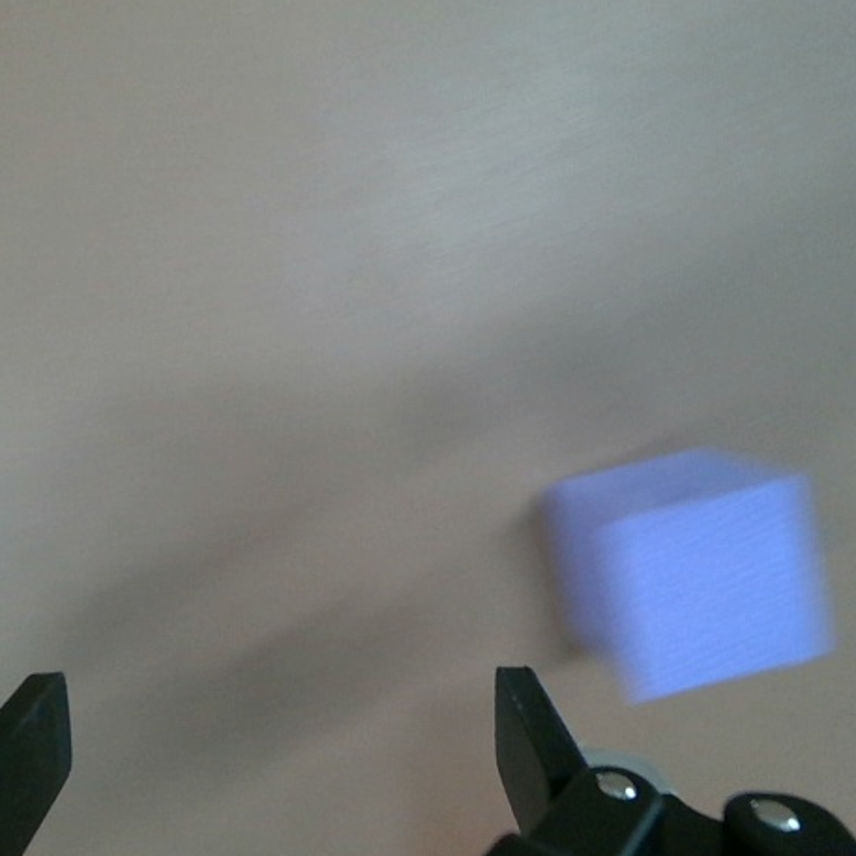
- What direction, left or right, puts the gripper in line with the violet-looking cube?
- right
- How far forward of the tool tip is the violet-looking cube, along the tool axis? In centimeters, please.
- approx. 6.2 cm
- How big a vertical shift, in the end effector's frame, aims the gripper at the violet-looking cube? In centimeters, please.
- 1.1 cm up
